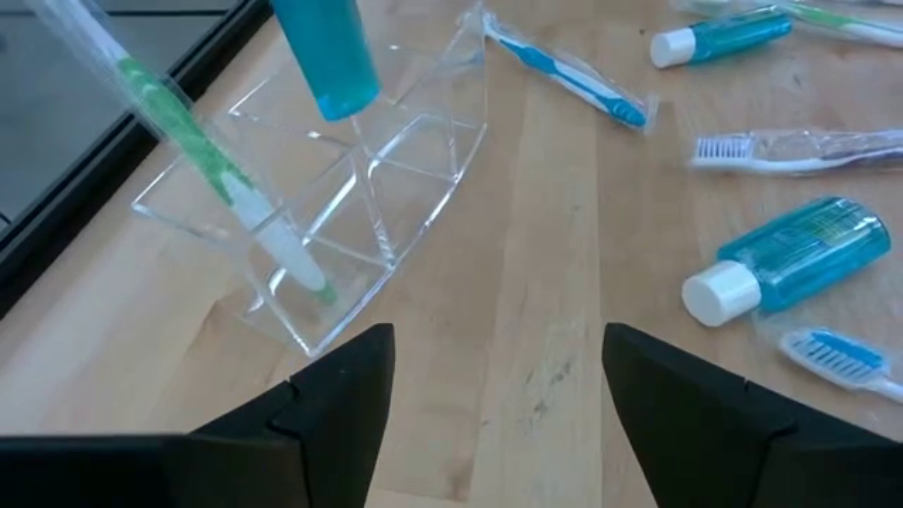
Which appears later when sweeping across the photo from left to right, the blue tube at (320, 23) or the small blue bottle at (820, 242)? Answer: the small blue bottle
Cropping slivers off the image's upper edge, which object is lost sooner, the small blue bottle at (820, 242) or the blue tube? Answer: the blue tube
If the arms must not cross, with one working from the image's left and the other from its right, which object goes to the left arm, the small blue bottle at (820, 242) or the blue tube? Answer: the blue tube
